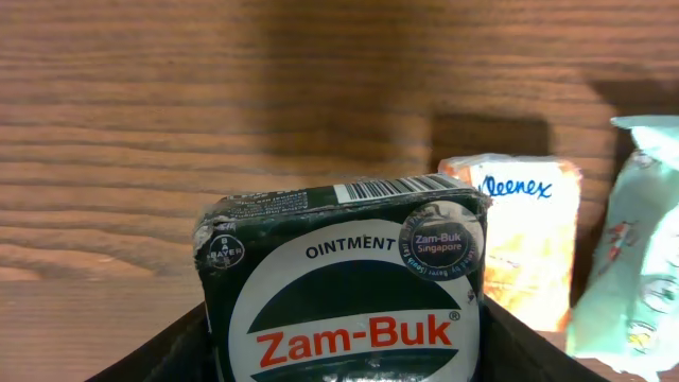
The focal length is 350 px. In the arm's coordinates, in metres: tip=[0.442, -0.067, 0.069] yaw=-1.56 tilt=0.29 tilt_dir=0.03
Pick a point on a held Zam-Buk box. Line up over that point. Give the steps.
Held Zam-Buk box: at (345, 287)
Going straight down, the gripper lands at: (338, 313)
Error right in the picture ≈ 0.001 m
Error up in the picture ≈ 0.019 m
Picture right, in the arm's axes = (cos(yaw), sin(yaw)) = (cos(-1.56), sin(-1.56)) = (0.011, -1.000)
Picture up, in the arm's axes = (-sin(yaw), cos(yaw)) = (1.000, 0.011)
Move = error right × picture right + error up × picture up = 0.001 × (0.011, -1.000) + 0.019 × (1.000, 0.011) = (0.019, -0.001) m
Goal = tip + move = (0.442, -0.067) + (0.019, -0.001) = (0.461, -0.068) m
Length of the move = √(0.019² + (-0.001)²) = 0.019 m
Lined up before moving (within 0.02 m)? 0.019 < 0.02, so yes
